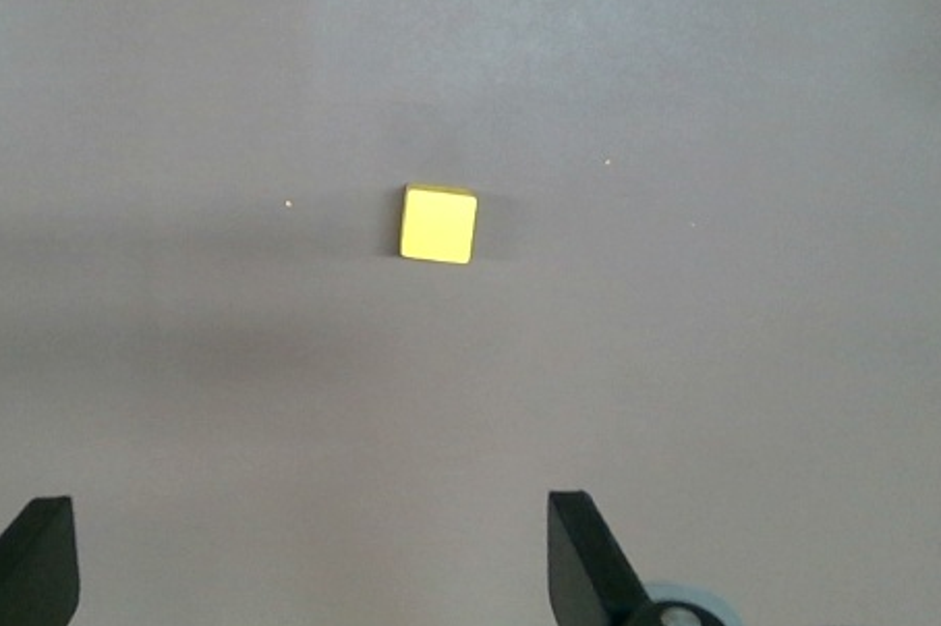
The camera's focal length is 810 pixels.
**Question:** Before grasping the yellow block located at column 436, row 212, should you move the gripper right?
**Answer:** yes

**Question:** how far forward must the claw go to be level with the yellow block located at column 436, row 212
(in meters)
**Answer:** 0.413 meters

